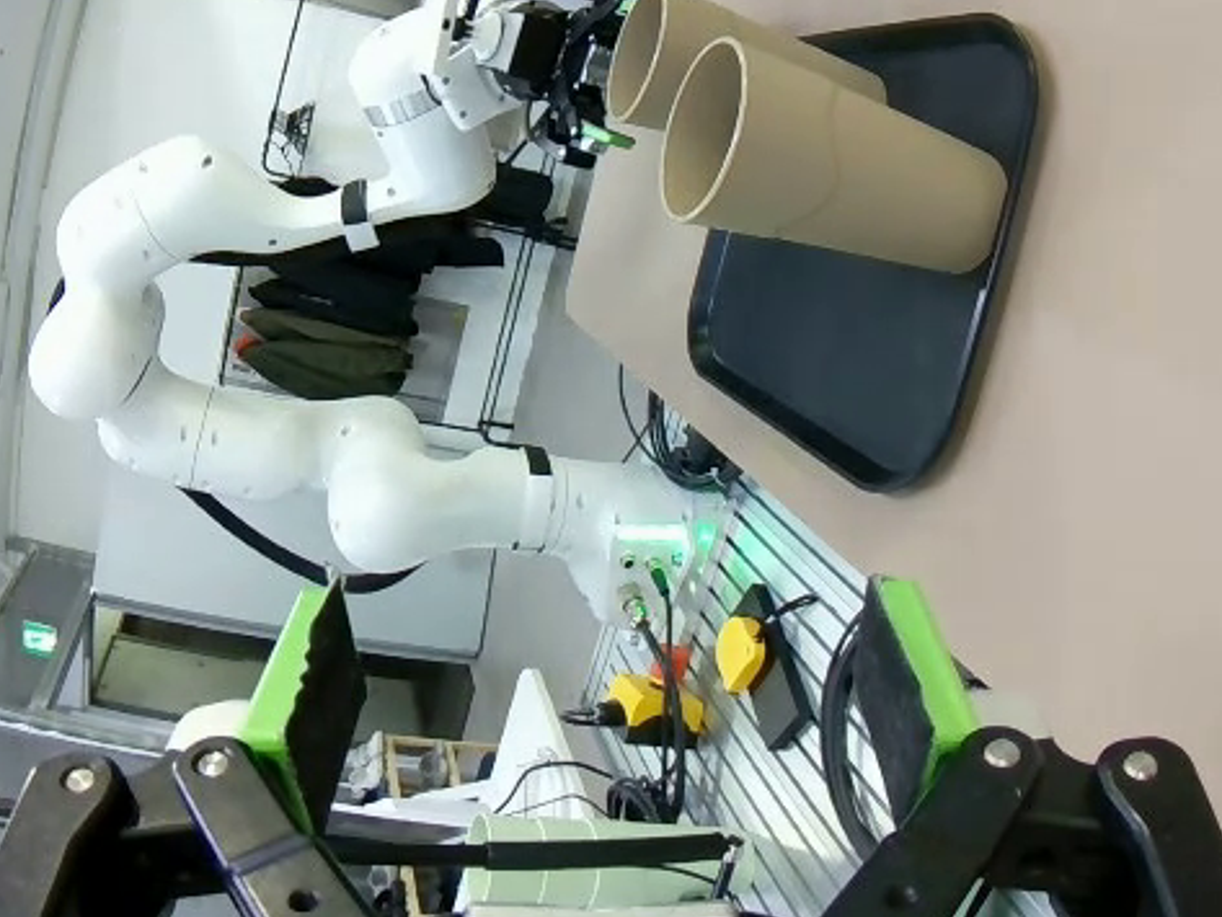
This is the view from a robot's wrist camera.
Suppose the picture is shown in a mirror. Does the tray at pixel column 846, row 350 then appear on the left? Yes.
If a pan meant to centre the tray at pixel column 846, row 350 went the right way but far too far, which edge of the view would the tray at pixel column 846, row 350 drift toward, left or right? Left.
